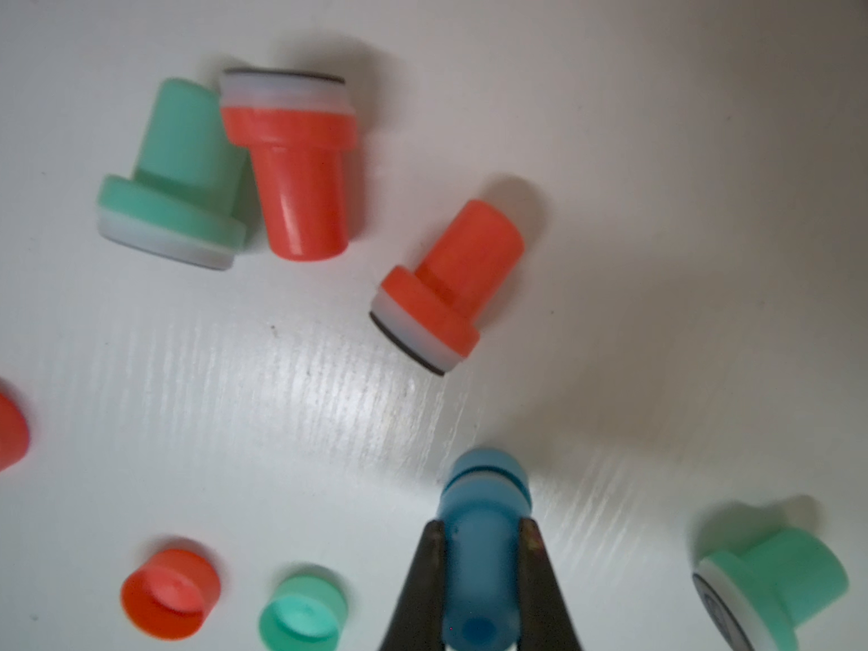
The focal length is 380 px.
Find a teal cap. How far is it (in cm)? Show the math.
Location: (164, 212)
Edges: (160, 255), (210, 91)
Apparent span = √((210 − 160)² + (255 − 91)²) = 171 px
Real span ≈ 3.3 cm
Distance from the camera = focal length × real span / apparent span = 380 × 3.3 / 171 = 7.3 cm
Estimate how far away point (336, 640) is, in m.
0.12
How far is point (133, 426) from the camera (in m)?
0.11
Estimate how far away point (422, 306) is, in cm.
7.7
